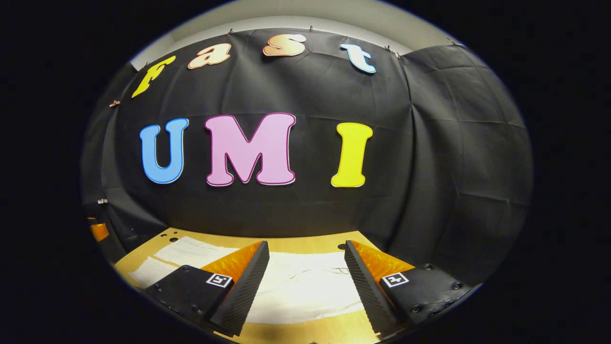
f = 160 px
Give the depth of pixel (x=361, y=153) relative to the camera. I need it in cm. Somewhere near 63.9 cm.
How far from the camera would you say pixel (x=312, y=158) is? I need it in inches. Estimated at 23.7 in.
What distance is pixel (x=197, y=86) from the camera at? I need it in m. 0.430 m or so.
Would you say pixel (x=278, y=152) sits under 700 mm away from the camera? Yes.
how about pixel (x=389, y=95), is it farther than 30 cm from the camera Yes.
